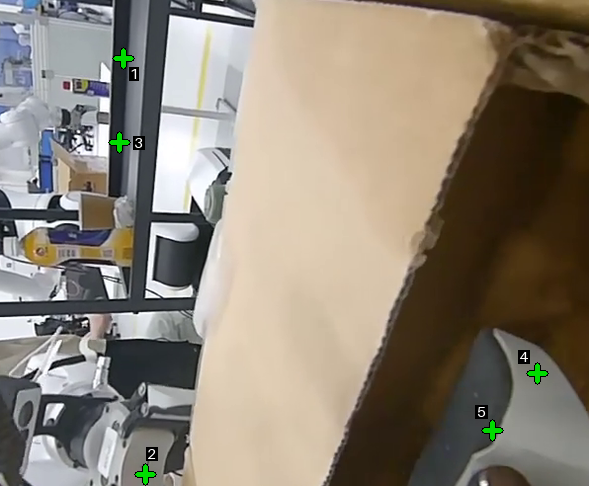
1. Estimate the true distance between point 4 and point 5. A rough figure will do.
15 millimeters.
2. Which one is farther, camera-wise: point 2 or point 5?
Point 2.
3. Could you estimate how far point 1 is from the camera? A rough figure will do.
837 millimeters.
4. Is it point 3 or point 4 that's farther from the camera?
Point 3.
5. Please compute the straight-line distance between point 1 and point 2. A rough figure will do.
732 millimeters.
